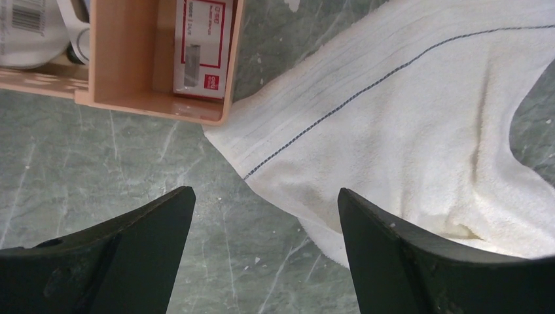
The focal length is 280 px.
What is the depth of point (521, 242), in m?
0.273
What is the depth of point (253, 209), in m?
0.252
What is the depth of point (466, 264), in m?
0.051
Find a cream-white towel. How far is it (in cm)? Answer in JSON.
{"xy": [380, 121], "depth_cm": 24.2}
